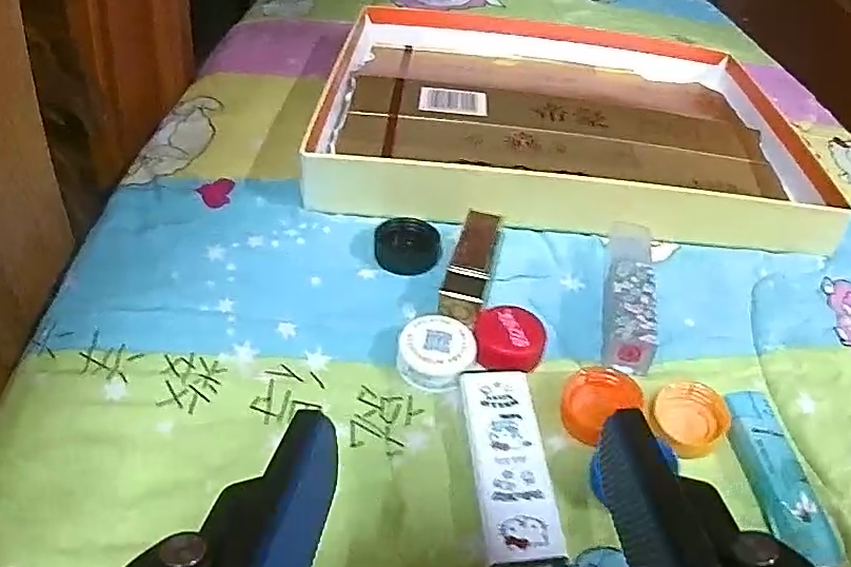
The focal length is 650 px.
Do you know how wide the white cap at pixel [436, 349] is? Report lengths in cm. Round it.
Just about 3 centimetres.
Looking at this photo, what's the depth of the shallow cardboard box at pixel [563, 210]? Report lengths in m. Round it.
I'd say 0.32 metres.
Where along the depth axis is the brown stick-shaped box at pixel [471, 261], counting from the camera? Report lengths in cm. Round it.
About 28 centimetres from the camera.
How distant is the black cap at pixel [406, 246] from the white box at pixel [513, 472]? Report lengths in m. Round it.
~0.12 metres
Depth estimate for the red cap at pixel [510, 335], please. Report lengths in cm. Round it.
I'd say 25 centimetres.
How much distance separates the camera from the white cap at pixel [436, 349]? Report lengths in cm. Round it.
I'd estimate 24 centimetres.
